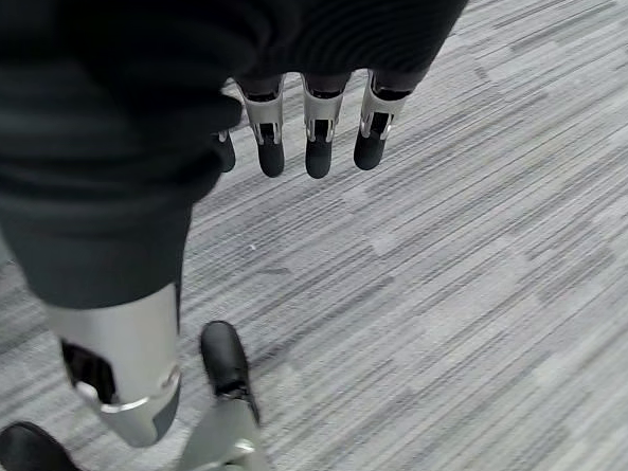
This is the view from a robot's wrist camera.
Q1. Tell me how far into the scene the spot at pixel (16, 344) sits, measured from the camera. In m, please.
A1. That's 0.478 m.

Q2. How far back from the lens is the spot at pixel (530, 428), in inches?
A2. The spot at pixel (530, 428) sits about 23.6 in away.

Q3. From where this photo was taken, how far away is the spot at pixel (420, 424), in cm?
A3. 56.7 cm from the camera.

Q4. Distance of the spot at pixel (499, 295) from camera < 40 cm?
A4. Nope.

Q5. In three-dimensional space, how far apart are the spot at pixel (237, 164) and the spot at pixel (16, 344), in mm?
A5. I get 455 mm.

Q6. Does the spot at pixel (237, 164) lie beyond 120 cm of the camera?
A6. Nope.

